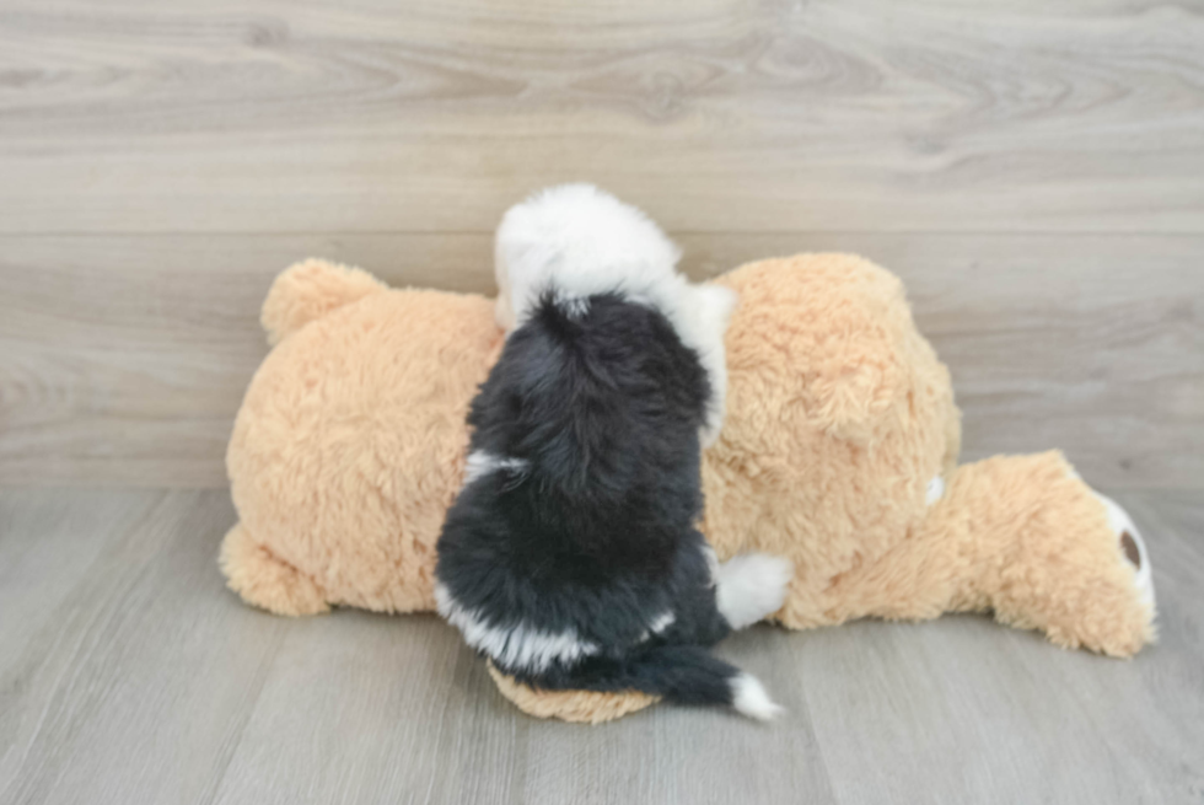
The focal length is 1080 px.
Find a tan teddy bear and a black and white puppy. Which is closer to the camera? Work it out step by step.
Tan teddy bear: pixel (767, 468), depth ≈ 58.0 cm
Black and white puppy: pixel (598, 477), depth ≈ 51.2 cm
Compare the depths: 51.2 < 58.0
Closer: black and white puppy
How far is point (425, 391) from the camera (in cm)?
60.4
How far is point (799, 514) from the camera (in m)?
0.59
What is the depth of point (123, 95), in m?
0.66
